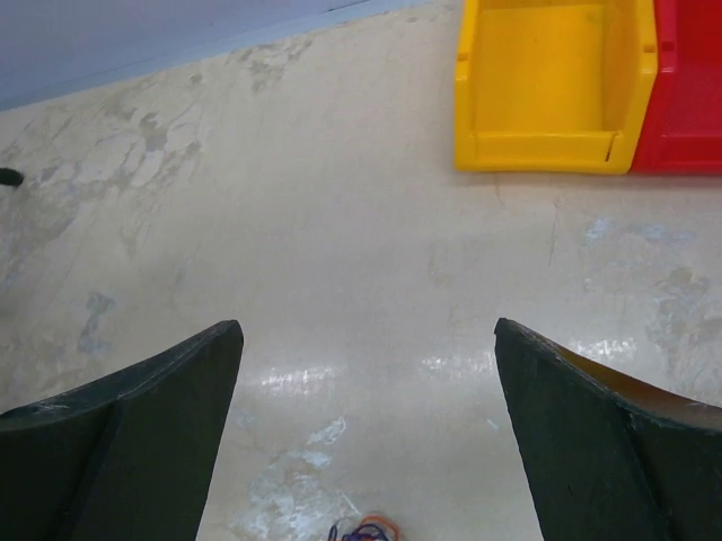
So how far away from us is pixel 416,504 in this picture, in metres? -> about 0.302 metres
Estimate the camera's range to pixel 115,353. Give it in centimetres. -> about 38.3 centimetres
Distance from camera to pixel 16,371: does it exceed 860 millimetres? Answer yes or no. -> no
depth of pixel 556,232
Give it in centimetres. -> about 33.0 centimetres
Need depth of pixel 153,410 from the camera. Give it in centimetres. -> about 9.0 centimetres
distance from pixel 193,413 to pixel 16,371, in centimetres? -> about 40.6 centimetres
